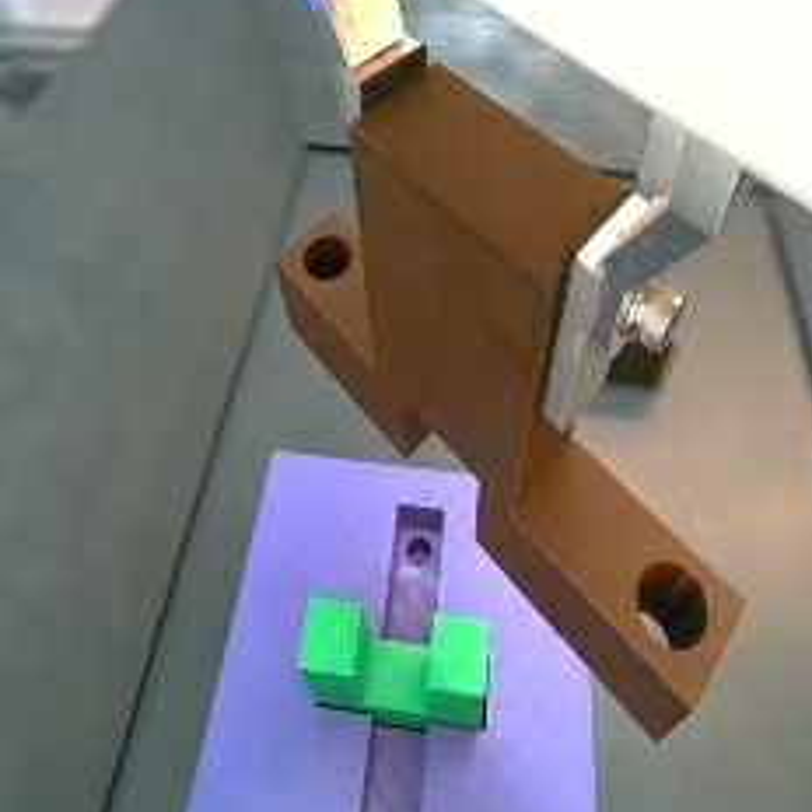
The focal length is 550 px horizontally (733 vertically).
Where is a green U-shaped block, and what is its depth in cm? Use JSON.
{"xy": [386, 663], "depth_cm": 33.3}
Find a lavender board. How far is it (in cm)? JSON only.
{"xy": [264, 673], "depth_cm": 34.0}
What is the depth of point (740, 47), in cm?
6.1
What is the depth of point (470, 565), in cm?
37.2
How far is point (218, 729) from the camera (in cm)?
32.6
